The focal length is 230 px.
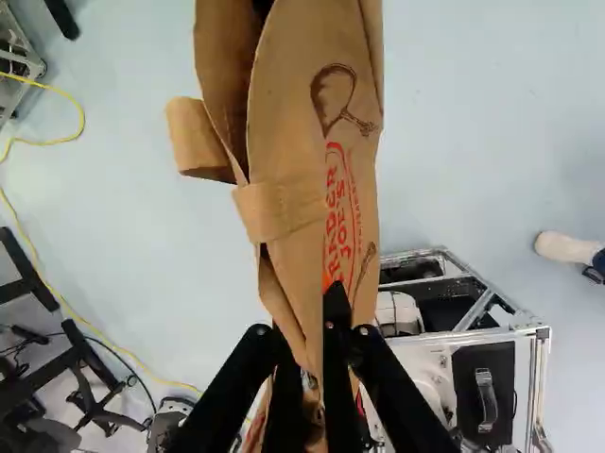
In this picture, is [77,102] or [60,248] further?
[60,248]

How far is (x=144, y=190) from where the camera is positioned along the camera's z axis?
1.122 meters

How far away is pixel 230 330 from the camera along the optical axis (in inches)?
50.00

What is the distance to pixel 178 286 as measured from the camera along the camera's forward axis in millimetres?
1243

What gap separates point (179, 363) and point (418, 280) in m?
1.507

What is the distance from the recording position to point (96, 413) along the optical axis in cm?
141.2

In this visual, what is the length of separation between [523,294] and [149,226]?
5.925 ft

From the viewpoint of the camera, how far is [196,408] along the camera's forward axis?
0.087 meters

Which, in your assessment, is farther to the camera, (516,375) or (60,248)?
(60,248)

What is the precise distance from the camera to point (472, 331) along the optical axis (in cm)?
44.8

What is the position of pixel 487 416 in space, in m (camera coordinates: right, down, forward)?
(0.392, 0.404, 0.492)

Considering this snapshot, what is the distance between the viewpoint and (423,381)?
45.2 centimetres

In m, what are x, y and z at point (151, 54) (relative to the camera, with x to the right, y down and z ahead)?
(-0.696, -0.793, 0.939)

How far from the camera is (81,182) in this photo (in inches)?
45.96

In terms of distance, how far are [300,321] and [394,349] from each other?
0.421m

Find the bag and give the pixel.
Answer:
(292, 141)

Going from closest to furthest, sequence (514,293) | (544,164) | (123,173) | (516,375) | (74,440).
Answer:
(516,375), (544,164), (514,293), (123,173), (74,440)

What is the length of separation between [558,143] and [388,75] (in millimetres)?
671
